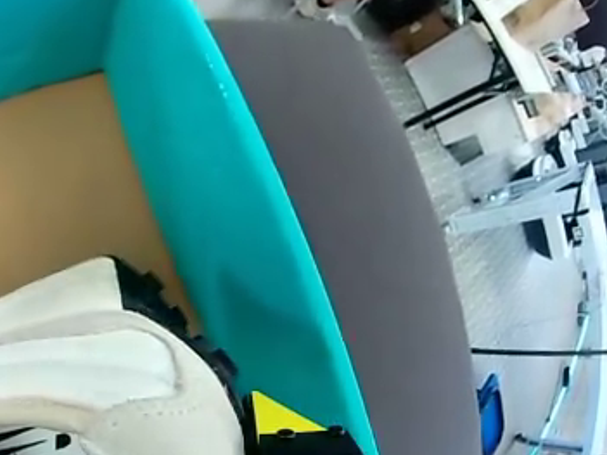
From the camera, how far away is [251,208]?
141 mm

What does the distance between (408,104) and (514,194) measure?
731 millimetres

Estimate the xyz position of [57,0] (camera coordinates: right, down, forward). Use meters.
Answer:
(-0.121, -0.128, 0.134)

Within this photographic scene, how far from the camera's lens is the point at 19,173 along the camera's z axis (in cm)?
18.2

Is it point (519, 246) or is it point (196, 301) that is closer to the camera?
point (196, 301)

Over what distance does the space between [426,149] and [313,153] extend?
1678 mm

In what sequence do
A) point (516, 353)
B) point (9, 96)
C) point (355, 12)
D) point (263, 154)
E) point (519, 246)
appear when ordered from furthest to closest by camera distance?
point (519, 246), point (355, 12), point (516, 353), point (9, 96), point (263, 154)

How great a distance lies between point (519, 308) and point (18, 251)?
282.5 cm

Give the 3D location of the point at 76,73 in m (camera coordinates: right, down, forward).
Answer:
(-0.155, -0.117, 0.209)

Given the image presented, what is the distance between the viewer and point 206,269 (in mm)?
197

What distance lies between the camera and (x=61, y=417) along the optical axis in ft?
0.177

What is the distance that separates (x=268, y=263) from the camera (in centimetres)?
14.6

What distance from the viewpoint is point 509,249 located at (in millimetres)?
2284

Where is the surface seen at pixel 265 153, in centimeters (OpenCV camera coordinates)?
(-1.3, -2.7, 13.2)

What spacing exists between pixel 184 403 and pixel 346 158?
1.051ft

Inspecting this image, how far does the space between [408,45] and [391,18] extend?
0.648 ft

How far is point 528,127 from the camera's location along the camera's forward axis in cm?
161.9

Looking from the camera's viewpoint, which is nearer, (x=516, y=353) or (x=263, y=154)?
(x=263, y=154)

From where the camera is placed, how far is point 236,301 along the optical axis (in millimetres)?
182

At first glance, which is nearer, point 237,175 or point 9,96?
point 237,175

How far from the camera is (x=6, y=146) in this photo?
0.178 meters

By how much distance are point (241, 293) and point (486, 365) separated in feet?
7.370

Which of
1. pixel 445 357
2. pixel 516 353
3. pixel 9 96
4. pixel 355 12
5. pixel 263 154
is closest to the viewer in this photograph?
pixel 263 154
